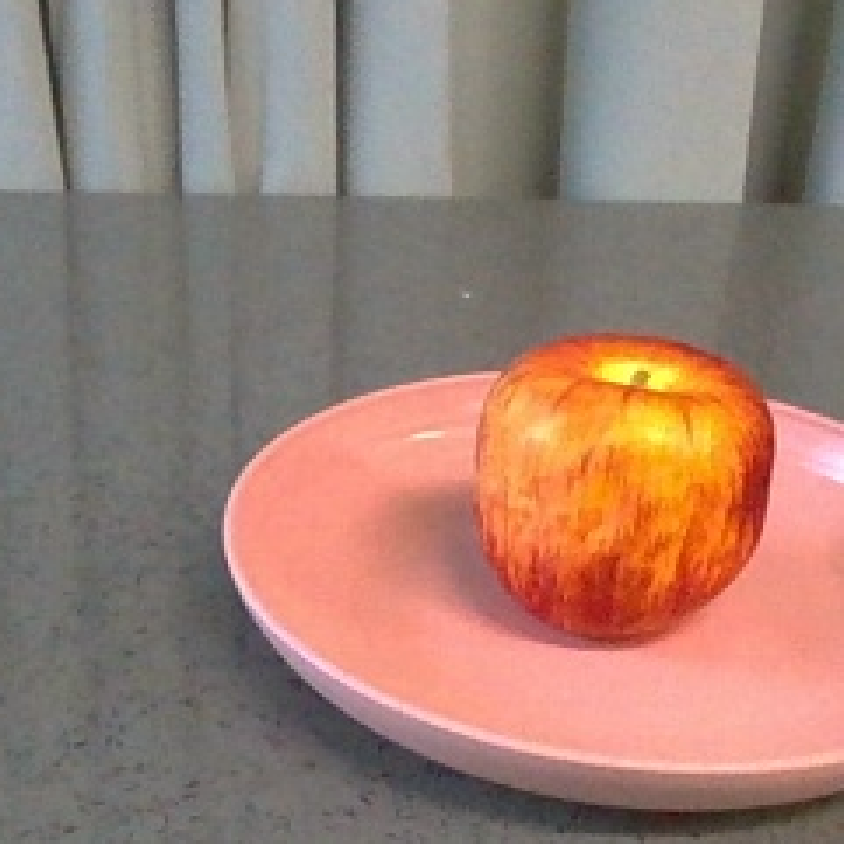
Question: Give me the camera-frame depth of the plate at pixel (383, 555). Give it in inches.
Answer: Approximately 14.5 inches.

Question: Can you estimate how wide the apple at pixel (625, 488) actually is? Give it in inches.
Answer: My estimate is 2.6 inches.

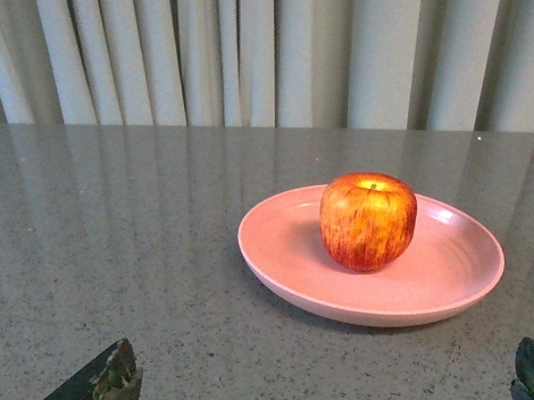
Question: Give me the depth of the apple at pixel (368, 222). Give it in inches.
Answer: Approximately 11.9 inches.

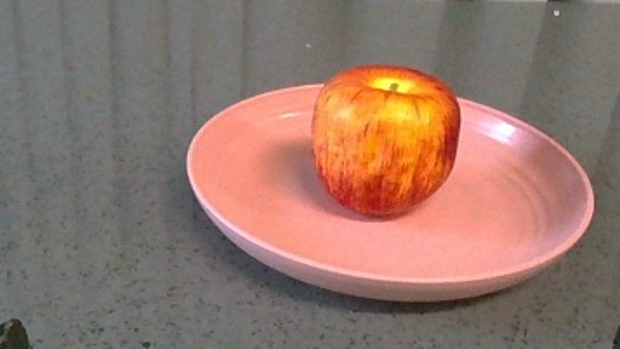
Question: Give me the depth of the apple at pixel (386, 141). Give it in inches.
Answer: Approximately 11.9 inches.

